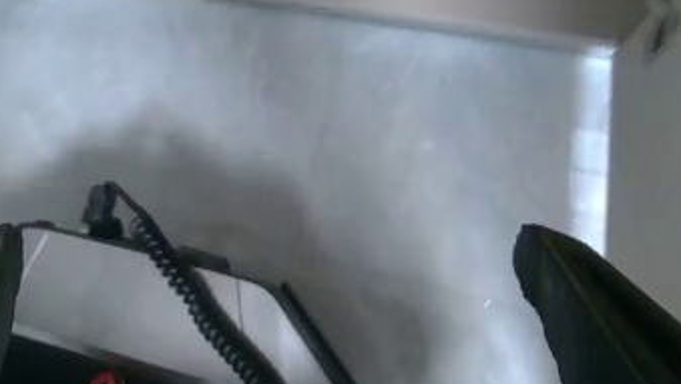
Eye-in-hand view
Q: Estimate the camera's range to point (529, 208). (Unit: centimetres)
A: 74.2 centimetres.
Q: Tell me the distance between point (565, 107) and point (113, 73). (Unit: centimetres)
A: 52.0 centimetres.
Q: Depth of point (113, 73) from the viewer (centimetres)?
A: 80.2 centimetres.
Q: I'd like the distance from the camera to point (31, 206). (Unit: centimetres)
A: 79.7 centimetres.
Q: Say which is nearer to the lens: point (67, 224) or point (157, 282).
A: Point (157, 282).
Q: Between point (67, 224) and point (31, 206), what's the distance (centimetres)?
A: 5.9 centimetres.
Q: Where along the depth axis is point (547, 111), counting from the camera (centimetres)?
A: 74.9 centimetres.
